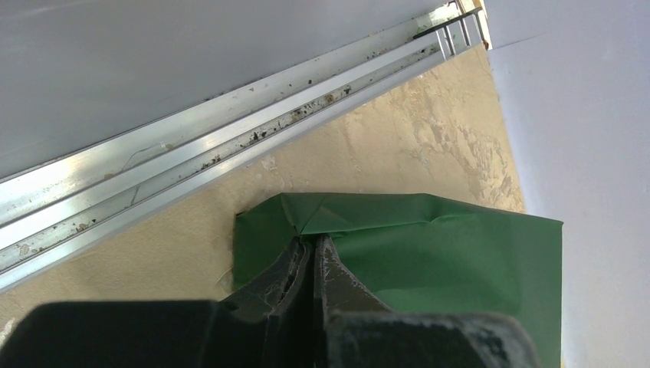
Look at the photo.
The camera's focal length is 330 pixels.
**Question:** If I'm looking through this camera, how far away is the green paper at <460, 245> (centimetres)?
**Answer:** Estimated at 19.6cm.

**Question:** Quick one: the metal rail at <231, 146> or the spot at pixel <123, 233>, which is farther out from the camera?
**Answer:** My answer is the metal rail at <231, 146>.

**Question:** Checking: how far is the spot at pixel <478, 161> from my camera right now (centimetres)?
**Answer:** Roughly 33.3cm.

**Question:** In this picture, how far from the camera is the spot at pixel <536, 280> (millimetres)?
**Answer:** The camera is 215mm from the spot at pixel <536, 280>.

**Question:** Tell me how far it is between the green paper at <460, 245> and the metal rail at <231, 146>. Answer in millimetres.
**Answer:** About 158mm apart.

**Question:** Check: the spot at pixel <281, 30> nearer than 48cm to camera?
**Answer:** yes

